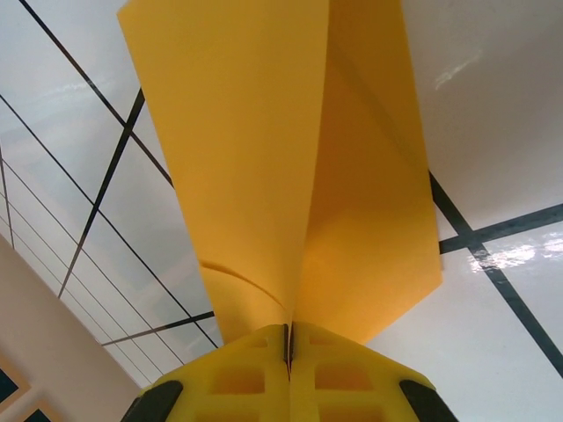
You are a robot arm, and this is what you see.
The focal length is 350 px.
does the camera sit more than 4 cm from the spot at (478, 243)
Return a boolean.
true
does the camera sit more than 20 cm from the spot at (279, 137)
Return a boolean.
false
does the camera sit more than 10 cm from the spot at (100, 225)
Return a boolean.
true
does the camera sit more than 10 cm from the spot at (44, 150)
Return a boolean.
true
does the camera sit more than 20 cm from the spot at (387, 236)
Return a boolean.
false
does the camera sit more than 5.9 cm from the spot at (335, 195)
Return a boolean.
true
